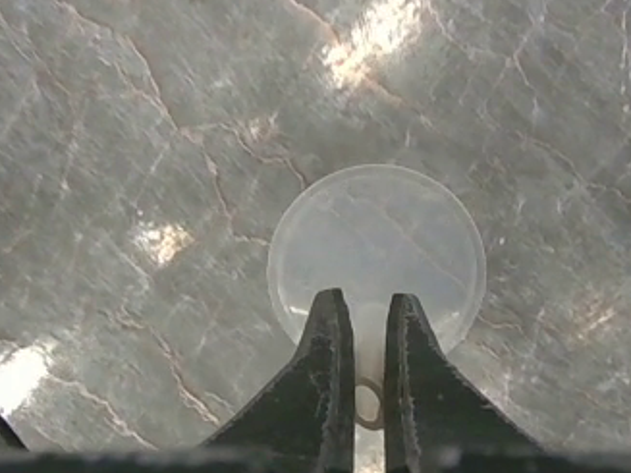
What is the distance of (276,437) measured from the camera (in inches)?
3.24

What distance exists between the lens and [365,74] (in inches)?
9.19

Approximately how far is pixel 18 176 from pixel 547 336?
186 mm

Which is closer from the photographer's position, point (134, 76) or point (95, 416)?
point (134, 76)

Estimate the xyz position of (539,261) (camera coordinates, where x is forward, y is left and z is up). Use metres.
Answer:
(0.229, -0.069, -0.008)

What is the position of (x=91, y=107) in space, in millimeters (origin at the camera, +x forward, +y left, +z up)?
(258, 74, 43)

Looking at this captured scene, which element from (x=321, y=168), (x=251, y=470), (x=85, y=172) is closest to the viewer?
(x=251, y=470)

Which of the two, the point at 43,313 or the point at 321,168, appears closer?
the point at 321,168

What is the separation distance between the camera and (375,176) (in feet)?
0.78

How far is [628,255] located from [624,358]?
0.03m

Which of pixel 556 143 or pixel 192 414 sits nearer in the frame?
pixel 556 143

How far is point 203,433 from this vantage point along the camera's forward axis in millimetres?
267

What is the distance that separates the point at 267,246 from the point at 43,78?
0.10 meters

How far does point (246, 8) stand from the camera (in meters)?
0.24

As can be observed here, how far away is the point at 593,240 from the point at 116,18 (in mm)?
169

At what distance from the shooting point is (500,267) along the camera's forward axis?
232mm

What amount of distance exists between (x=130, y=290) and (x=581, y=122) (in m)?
0.16

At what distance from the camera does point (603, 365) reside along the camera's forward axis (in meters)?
0.23

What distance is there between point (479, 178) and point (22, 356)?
0.569ft

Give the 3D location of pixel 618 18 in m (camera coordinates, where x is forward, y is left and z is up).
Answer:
(0.212, -0.089, 0.064)

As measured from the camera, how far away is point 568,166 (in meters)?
0.22

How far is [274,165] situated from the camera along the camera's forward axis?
0.805ft

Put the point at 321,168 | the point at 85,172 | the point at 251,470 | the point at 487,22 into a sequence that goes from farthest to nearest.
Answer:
the point at 85,172, the point at 321,168, the point at 487,22, the point at 251,470
